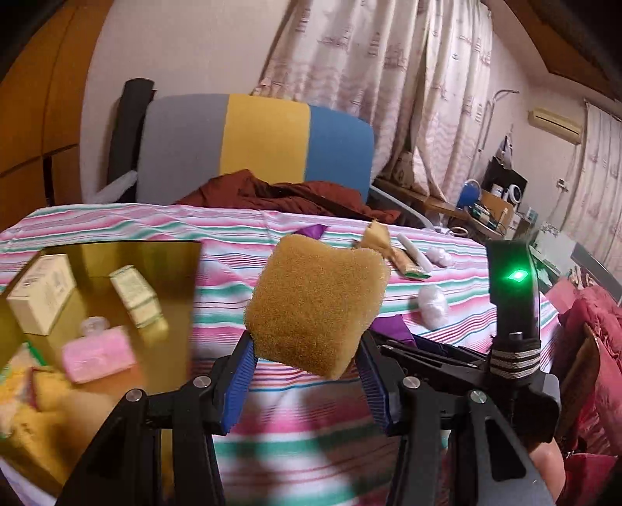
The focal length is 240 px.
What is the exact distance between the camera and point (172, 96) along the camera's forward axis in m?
0.704

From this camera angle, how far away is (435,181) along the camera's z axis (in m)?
1.331

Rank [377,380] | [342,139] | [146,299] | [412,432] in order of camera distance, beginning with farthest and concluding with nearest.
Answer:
[342,139]
[146,299]
[377,380]
[412,432]

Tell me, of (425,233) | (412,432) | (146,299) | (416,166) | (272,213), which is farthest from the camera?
(416,166)

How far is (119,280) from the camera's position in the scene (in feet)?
0.657

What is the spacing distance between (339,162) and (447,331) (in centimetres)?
98.1

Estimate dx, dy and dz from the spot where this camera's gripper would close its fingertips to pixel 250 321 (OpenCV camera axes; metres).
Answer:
(-0.025, -0.012, -0.026)

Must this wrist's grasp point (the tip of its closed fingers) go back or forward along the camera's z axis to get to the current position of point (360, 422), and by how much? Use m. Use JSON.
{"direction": "forward", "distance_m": 0.029}

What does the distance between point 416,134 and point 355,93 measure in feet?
1.460

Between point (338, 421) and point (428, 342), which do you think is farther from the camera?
point (428, 342)

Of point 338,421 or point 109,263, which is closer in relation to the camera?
point 338,421

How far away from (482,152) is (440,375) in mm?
2481

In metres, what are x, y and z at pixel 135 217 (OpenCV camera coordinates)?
(-0.334, -0.106, 0.375)

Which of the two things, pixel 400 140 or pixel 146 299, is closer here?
pixel 146 299

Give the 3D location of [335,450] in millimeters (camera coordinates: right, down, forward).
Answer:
(21, 130, 137)

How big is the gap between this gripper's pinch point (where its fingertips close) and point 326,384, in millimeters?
86

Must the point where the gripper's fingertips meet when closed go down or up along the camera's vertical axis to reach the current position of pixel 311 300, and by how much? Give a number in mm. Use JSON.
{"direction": "up", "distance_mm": 22}

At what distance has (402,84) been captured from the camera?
0.973 m

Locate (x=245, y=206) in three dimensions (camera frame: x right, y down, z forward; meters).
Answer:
(-0.157, -0.167, 0.590)

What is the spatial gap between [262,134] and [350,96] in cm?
60.5

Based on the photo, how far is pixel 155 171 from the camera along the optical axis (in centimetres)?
79.1

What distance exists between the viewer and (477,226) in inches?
60.90

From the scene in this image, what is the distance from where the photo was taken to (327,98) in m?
1.046

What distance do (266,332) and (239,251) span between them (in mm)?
255

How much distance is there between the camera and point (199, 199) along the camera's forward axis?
56.4 cm

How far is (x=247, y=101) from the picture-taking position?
2.704 ft

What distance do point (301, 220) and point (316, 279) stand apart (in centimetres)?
41.4
